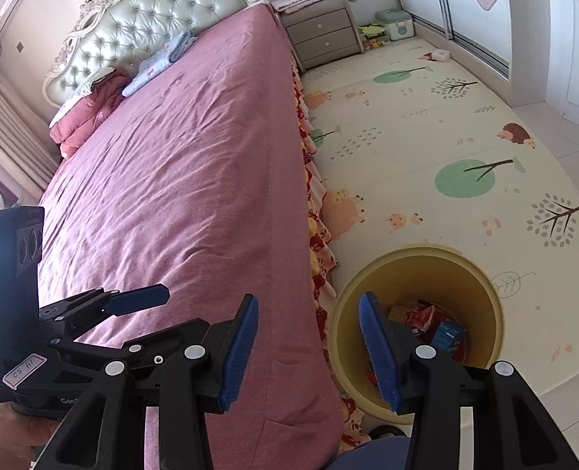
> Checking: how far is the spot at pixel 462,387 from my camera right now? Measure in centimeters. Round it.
6
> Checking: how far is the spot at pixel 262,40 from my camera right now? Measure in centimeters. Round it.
77
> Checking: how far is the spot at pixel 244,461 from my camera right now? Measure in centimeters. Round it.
19
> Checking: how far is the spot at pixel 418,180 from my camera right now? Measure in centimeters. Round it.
81
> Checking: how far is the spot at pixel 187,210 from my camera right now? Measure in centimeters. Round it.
33
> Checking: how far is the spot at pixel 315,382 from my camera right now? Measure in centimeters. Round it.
33
